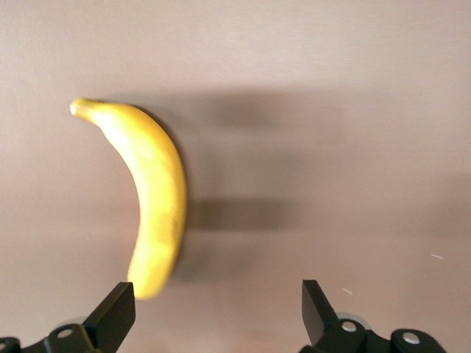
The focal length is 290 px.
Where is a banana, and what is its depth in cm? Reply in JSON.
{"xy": [149, 154], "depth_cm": 22.1}
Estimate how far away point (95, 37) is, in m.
0.220
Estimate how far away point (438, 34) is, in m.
0.203
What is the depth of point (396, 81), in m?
0.215
